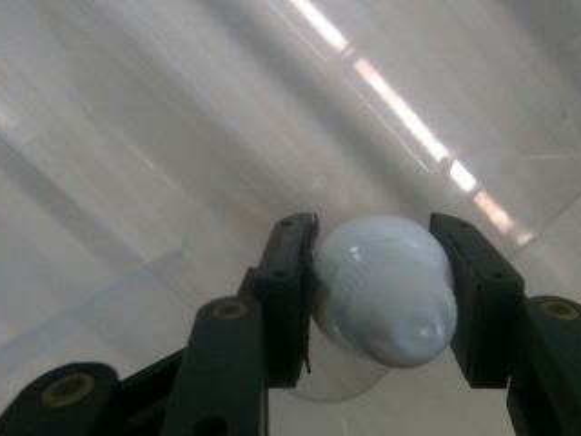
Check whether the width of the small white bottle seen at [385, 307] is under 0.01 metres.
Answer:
No.
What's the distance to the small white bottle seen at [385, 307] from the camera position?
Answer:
Approximately 0.068 metres.
